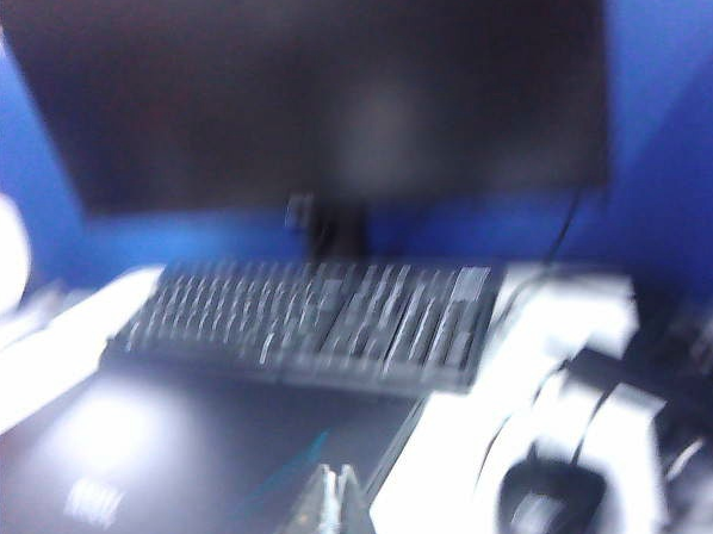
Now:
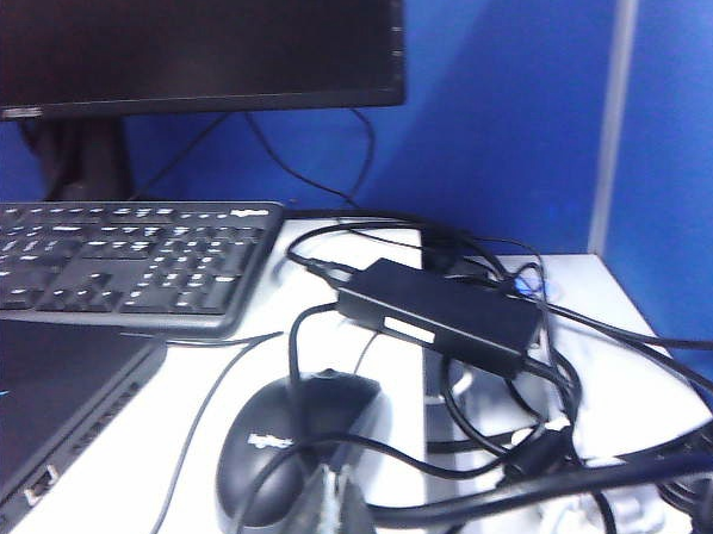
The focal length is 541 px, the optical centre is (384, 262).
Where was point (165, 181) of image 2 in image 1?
[391, 231]
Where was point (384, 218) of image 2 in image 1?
[592, 268]
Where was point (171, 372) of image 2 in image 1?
[430, 419]
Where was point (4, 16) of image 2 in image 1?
[289, 128]
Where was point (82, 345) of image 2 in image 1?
[368, 396]
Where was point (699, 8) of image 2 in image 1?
out of view
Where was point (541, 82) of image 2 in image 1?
out of view
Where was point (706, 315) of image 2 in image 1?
out of view
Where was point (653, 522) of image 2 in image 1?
out of view
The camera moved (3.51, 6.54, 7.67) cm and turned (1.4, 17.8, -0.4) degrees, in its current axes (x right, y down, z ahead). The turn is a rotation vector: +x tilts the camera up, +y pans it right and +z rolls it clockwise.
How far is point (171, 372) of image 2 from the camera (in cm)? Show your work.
In image 1: (430, 419)
Lens distortion: small
With the camera's turn undone = (430, 419) rotated by (-1.4, -17.8, 0.4) degrees = (258, 437)
Disparity in x = 258 - 171 = 87 px
Pixels from centre = 258 - 384 = -126 px
Depth = (focal length * move right - pixels from centre * move ahead) / disparity = (541 * 3.51 - (-126) * 7.67) / 87 = (1898.91 - (-966.42)) / 87 = 2865.33 / 87 = 32.9 cm
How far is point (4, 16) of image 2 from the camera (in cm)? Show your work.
In image 1: (289, 128)
Lens distortion: small
With the camera's turn undone = (289, 128) rotated by (-1.4, -17.8, 0.4) degrees = (102, 127)
Disparity in y = 127 - 16 = 111 px
Pixels from centre = 127 - 262 = -135 px
Depth = (focal length * move down - pixels from centre * move ahead) / disparity = (541 * 6.54 - (-135) * 7.67) / 111 = (3538.14 - (-1035.45)) / 111 = 4573.59 / 111 = 41.2 cm
